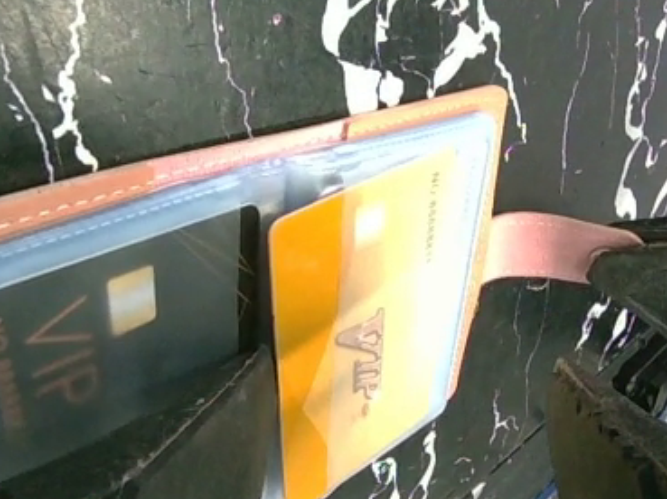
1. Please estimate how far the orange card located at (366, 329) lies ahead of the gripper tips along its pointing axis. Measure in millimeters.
Something like 18 mm.
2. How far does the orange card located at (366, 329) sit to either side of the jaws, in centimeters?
Around 1.0 cm to the left.
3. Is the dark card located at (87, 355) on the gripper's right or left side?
From what I can see, left.
